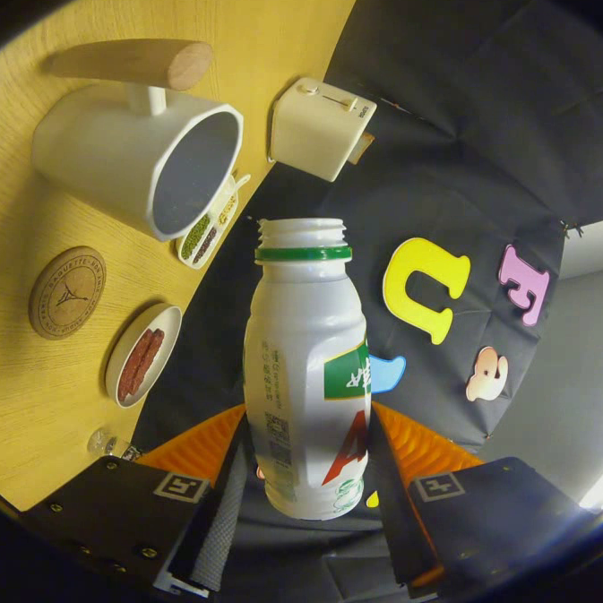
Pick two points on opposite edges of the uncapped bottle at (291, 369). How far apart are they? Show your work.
Real size ≈ 4.8 cm
Edges: (244, 369), (370, 369)
Size in the image = 370 - 244 = 126 px
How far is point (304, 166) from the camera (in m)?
0.558
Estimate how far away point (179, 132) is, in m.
0.075
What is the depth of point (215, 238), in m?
0.466
